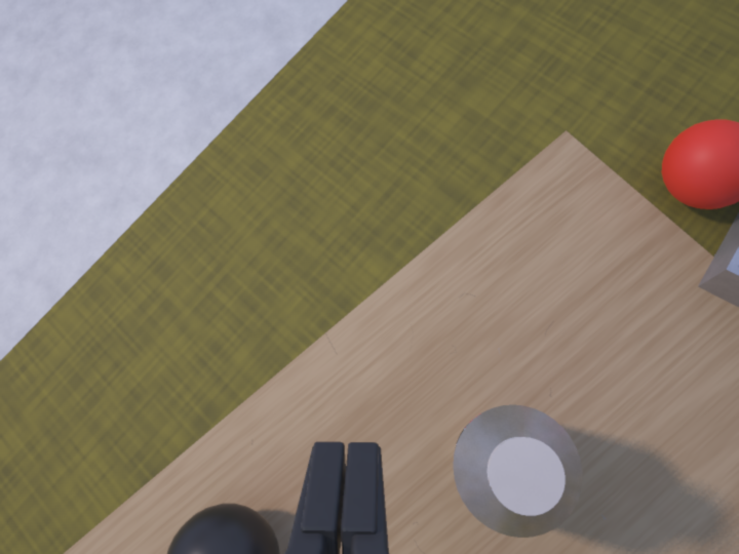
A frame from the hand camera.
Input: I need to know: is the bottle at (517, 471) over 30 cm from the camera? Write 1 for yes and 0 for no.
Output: 0
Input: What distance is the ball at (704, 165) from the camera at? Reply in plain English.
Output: I'd say 32.1 cm.
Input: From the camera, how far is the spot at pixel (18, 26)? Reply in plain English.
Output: 140.7 cm.
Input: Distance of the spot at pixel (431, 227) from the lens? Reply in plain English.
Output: Roughly 39.1 cm.
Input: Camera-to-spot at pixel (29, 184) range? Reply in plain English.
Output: That's 126.0 cm.
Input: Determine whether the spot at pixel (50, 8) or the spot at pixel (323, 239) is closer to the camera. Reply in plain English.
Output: the spot at pixel (323, 239)
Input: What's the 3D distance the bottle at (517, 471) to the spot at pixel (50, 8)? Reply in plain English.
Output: Somewhere around 168.5 cm.
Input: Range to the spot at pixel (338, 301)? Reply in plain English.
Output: Maybe 38.7 cm.
